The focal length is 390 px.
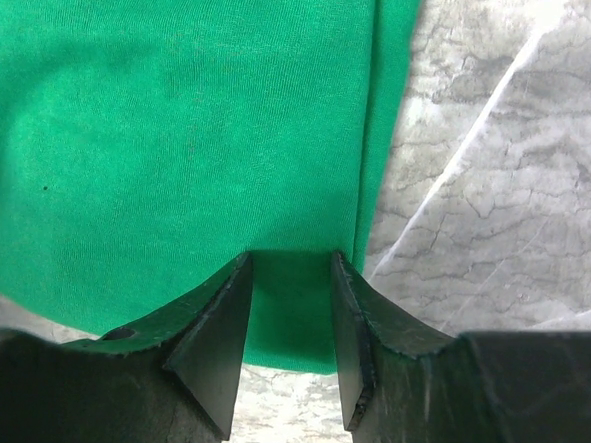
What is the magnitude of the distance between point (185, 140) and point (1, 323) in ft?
0.522

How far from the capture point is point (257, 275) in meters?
0.156

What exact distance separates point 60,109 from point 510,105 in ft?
0.535

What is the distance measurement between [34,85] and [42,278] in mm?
87

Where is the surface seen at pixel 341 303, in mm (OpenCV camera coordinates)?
(13, 23, 109)

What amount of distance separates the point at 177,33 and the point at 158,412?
0.389ft

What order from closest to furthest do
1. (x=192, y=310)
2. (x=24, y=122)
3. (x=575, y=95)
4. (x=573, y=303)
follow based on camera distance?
(x=192, y=310) < (x=575, y=95) < (x=573, y=303) < (x=24, y=122)

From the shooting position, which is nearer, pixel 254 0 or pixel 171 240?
pixel 254 0

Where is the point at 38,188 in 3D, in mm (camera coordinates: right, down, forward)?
(-110, -14, 169)

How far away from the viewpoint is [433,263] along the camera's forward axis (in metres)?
0.144

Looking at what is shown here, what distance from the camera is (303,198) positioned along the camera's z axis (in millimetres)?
142

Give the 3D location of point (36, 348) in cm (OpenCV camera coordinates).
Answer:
(-2.5, 1.2, 3.8)

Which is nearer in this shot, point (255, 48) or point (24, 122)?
point (255, 48)

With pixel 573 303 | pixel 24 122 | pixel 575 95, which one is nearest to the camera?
pixel 575 95

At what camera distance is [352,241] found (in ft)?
0.471

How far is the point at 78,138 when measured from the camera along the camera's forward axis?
156 millimetres

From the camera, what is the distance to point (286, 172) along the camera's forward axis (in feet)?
0.460

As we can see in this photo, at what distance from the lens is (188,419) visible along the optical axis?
0.075 m

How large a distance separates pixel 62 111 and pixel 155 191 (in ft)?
0.156

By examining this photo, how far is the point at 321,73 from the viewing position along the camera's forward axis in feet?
0.417

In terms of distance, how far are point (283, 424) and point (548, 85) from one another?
0.578 feet

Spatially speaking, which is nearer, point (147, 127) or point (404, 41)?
point (404, 41)

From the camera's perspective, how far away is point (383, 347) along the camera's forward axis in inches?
2.57
